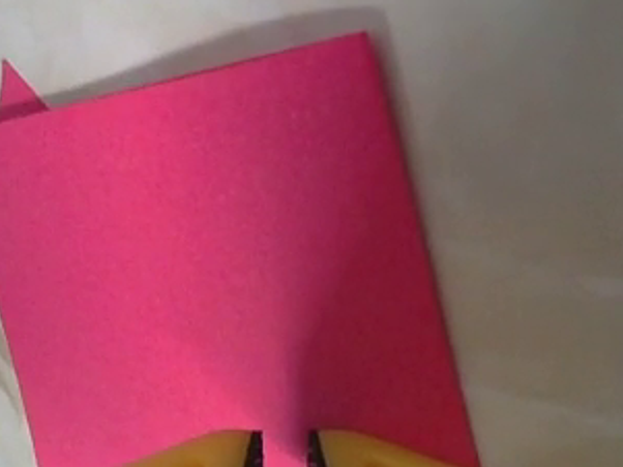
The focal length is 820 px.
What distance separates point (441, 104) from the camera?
7.0 centimetres

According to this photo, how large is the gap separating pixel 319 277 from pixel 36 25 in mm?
59

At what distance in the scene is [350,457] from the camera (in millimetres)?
83

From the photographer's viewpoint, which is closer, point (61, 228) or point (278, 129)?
point (278, 129)

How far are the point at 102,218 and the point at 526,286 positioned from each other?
62mm

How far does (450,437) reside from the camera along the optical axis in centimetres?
8.1

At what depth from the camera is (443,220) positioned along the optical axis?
74 mm

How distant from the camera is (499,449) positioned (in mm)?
79

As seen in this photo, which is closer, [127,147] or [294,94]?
[294,94]

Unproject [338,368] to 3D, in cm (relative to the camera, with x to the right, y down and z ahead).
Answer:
(0.3, 1.4, 8.8)

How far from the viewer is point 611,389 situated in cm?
6.8

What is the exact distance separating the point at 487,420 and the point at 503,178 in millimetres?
24

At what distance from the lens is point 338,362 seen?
88mm

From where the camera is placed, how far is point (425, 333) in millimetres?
79

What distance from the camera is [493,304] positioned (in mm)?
73

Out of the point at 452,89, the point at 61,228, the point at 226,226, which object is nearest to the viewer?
the point at 452,89

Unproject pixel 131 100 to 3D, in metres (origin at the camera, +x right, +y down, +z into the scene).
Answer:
(-0.022, -0.016, 0.099)

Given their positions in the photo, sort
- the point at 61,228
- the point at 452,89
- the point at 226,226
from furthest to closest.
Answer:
the point at 61,228
the point at 226,226
the point at 452,89

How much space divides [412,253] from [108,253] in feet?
0.171

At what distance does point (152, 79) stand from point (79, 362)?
0.171ft

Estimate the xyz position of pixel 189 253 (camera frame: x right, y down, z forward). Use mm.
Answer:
(-15, 2, 100)

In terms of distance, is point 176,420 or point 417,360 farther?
point 176,420

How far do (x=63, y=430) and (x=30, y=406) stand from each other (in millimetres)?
11
